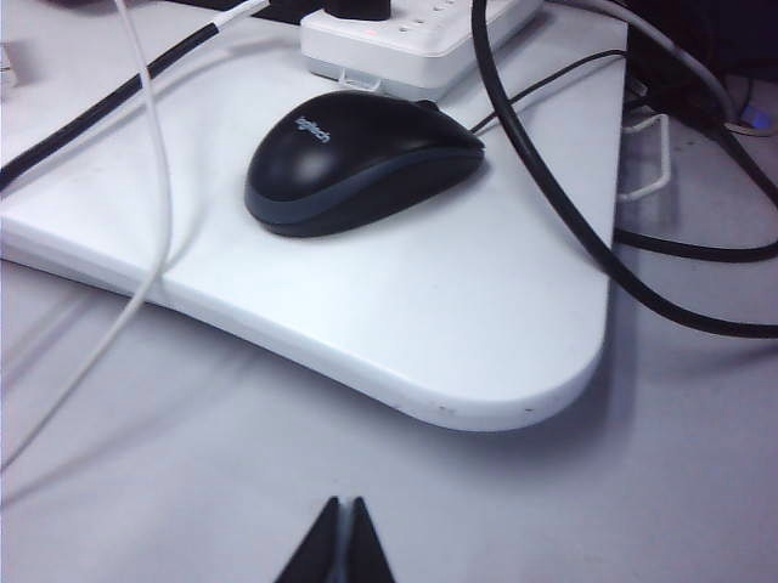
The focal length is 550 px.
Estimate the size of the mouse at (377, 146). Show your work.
Real size: about 9.5 cm
Edge pixels: (245, 197), (451, 118)
Size in pixels = sqrt((451 - 245)^2 + (197 - 118)^2) = 221 px
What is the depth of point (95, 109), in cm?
26.7
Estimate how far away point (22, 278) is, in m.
0.25
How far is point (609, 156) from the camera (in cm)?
27.1
